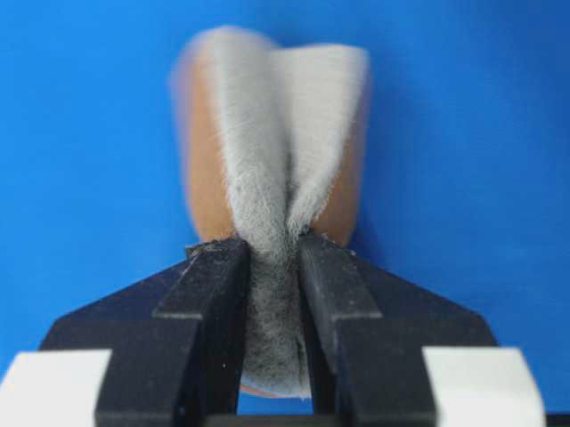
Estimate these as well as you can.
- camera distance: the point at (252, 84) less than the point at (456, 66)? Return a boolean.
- True
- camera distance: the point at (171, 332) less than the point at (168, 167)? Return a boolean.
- True
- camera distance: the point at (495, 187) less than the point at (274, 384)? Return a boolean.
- False
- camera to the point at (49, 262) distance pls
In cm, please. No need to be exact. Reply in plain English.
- Depth: 19 centimetres.
